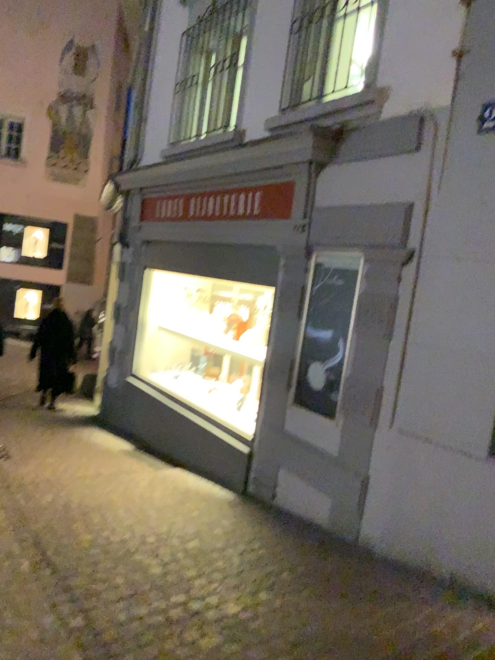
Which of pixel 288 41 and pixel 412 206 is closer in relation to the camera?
pixel 412 206

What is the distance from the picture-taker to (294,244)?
410 cm

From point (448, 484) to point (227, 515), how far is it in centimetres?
157

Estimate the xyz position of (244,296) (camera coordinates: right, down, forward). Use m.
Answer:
(-0.01, -0.22, 4.56)

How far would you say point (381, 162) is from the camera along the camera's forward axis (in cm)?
339

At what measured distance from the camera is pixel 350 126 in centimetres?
361

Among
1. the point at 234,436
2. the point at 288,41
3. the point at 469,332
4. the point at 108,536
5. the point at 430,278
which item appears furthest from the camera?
the point at 234,436

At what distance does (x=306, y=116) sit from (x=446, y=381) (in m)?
2.11

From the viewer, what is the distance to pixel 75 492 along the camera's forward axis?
13.5 feet

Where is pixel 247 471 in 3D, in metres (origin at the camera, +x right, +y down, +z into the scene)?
(0.01, 1.15, 4.22)

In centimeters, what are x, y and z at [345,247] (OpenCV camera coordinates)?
(65, -49, 358)

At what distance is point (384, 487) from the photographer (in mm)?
3148

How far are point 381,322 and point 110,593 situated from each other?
2.09 m

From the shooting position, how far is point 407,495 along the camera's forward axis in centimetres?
305

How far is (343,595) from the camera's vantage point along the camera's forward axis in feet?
8.71

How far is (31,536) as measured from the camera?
327 centimetres

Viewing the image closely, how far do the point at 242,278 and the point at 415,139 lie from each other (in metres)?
1.92

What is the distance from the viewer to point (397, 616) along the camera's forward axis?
8.28ft

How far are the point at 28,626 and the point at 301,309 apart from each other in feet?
8.13

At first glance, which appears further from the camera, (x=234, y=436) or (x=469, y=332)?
(x=234, y=436)

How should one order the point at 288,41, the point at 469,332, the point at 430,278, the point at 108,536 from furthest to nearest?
the point at 288,41 → the point at 108,536 → the point at 430,278 → the point at 469,332

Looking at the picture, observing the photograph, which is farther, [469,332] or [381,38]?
[381,38]

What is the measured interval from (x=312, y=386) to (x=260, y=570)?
4.26ft
